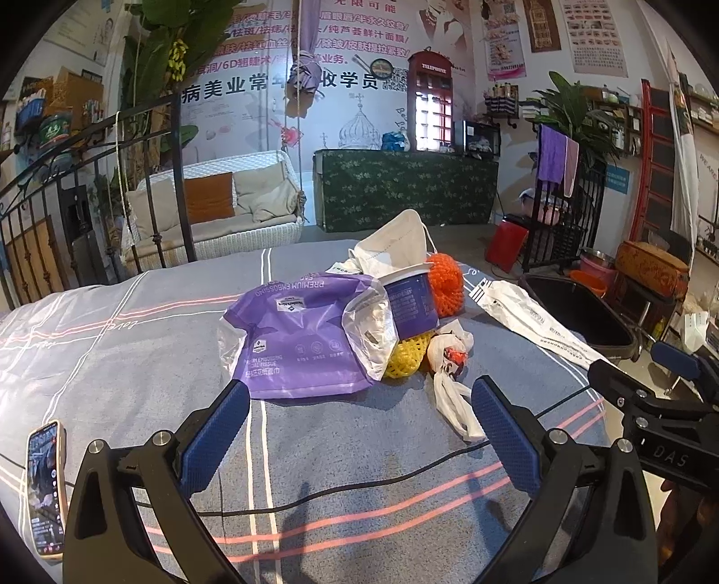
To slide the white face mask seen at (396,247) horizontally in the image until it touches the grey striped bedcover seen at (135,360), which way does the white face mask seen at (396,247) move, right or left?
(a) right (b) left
b
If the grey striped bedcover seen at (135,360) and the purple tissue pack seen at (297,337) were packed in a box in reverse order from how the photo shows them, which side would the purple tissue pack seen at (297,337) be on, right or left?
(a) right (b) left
b
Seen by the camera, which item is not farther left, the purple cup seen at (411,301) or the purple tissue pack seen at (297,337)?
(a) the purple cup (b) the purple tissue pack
a
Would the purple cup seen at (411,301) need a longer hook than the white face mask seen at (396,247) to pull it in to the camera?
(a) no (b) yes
a
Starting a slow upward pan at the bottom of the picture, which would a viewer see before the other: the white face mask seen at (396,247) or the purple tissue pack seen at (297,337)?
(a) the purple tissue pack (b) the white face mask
a
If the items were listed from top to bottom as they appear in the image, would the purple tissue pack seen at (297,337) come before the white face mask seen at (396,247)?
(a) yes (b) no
b
